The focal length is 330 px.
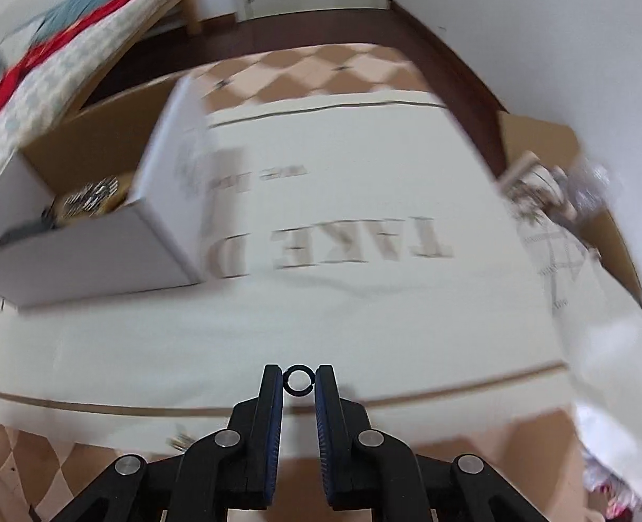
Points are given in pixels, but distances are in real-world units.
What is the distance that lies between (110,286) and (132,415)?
7.6 cm

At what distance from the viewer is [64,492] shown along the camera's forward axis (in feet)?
0.352

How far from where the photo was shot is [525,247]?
178 mm

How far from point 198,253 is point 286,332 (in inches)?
2.75

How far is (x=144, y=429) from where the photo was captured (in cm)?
13.2

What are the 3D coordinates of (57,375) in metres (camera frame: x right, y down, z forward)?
(-0.166, 0.069, 0.146)

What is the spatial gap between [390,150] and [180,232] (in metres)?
0.152

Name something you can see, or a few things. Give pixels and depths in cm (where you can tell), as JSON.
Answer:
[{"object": "small black ring", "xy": [299, 380]}, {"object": "white printed sheet", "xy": [353, 303], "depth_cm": 16.3}, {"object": "white cardboard box", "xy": [89, 255], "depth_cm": 13.5}]

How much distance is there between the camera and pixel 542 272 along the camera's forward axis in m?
0.433

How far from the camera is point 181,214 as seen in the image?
158 mm

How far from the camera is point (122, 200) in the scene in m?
0.214

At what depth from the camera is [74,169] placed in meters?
0.212

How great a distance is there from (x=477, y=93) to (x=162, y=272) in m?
1.238

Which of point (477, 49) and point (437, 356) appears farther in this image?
point (477, 49)

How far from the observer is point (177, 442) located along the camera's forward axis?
0.425 ft

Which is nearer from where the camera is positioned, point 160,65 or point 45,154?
point 45,154

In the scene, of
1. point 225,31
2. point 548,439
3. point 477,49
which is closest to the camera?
point 548,439

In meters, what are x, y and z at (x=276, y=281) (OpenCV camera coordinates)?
(-0.023, 0.011, 0.171)
